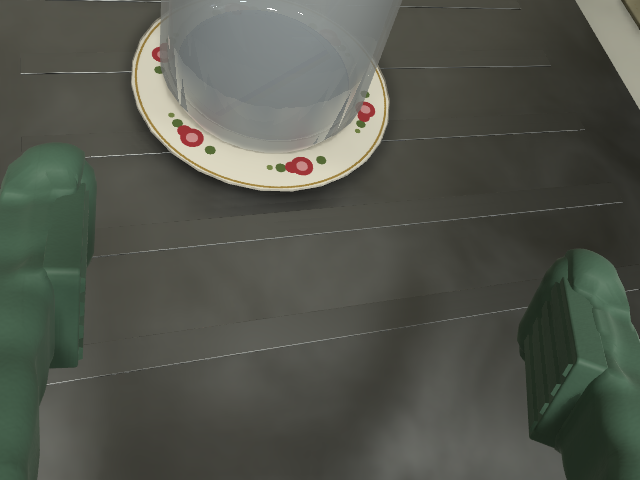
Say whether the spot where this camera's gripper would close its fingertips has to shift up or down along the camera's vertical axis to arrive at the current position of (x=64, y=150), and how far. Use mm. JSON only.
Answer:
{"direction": "up", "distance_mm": 20}

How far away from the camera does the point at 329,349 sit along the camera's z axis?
22.0cm

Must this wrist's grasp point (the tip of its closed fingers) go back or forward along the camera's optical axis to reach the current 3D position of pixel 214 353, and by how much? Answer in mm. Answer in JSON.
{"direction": "forward", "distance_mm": 73}

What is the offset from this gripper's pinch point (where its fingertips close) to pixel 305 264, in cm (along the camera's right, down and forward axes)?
(-0.7, 0.7, 9.9)

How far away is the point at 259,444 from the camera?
198mm

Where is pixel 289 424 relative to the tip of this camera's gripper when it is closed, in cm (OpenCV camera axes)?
(-1.2, 6.2, 6.8)

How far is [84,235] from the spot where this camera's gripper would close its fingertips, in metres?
0.053

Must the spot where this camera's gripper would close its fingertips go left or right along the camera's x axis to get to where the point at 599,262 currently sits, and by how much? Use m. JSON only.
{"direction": "right", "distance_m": 0.060}

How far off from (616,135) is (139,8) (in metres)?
0.253

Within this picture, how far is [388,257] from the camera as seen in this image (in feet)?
0.804

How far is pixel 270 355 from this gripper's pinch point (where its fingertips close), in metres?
0.090

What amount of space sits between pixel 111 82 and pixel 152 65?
0.066ft

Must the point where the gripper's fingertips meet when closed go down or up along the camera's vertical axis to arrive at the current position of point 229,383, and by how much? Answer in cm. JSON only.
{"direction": "down", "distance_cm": 4.8}

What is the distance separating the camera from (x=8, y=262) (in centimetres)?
9.3

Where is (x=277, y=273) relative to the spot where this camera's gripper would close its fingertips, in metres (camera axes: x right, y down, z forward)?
(-0.018, 0.011, 0.094)

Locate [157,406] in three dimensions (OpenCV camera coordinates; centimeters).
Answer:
(-5.5, 5.6, 19.7)

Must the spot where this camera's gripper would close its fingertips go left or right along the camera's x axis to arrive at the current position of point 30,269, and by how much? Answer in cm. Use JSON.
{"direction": "left", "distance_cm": 4.6}

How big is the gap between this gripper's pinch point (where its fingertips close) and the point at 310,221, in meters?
0.109

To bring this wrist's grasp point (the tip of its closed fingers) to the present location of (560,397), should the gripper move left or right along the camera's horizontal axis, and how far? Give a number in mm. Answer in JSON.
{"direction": "right", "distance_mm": 43}

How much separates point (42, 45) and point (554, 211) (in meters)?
0.245
